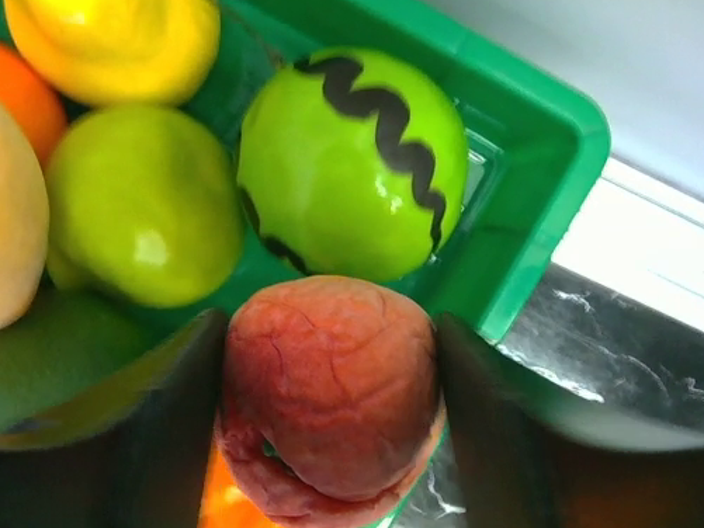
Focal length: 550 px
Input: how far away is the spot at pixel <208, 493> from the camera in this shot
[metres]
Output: 0.193 m
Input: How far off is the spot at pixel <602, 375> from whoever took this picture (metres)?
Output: 0.257 m
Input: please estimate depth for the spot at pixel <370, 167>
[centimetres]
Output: 16.3 cm
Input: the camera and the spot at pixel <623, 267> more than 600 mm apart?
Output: No
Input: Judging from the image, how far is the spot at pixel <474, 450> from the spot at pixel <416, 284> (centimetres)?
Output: 13.6 cm
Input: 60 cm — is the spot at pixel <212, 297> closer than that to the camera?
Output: Yes
